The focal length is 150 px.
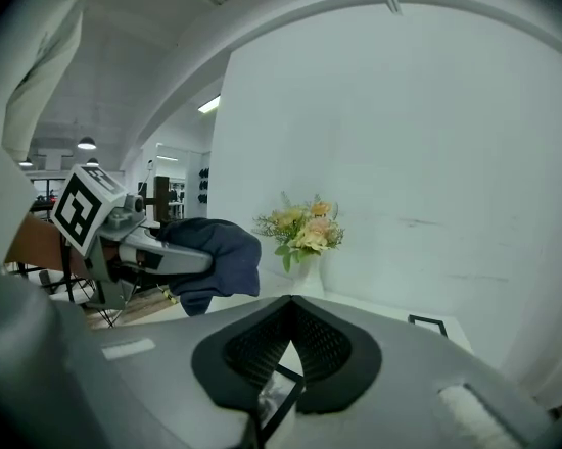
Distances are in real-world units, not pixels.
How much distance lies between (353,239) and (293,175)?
316mm

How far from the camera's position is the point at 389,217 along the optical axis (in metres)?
0.40

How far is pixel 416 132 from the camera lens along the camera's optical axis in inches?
12.88

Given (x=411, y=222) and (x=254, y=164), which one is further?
(x=254, y=164)

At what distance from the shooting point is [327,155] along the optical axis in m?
0.49

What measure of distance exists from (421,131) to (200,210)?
219.63 inches

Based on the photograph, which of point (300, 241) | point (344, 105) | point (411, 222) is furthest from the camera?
point (344, 105)

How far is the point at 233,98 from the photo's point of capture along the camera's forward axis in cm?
72.5

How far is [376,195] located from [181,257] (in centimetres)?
49.8

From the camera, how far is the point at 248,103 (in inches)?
26.10

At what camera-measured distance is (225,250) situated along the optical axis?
183 mm

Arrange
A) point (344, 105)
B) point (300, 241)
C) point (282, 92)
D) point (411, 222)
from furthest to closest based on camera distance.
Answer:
point (282, 92) → point (344, 105) → point (411, 222) → point (300, 241)

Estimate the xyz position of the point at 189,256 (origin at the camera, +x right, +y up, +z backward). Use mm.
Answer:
(-102, -36, -158)

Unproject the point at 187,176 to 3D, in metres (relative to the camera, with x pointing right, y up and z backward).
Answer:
(-2.836, 1.449, -4.204)

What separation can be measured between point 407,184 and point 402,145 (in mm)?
123

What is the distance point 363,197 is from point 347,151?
0.530 feet

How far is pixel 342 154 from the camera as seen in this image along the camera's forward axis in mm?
461

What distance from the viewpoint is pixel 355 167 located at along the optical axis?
1.462ft

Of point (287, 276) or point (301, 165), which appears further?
point (287, 276)

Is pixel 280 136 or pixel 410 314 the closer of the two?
pixel 410 314

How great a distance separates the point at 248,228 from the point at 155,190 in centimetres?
177.4

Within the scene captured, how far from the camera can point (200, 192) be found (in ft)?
15.32

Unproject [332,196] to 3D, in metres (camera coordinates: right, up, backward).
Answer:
(0.172, 0.095, -0.494)
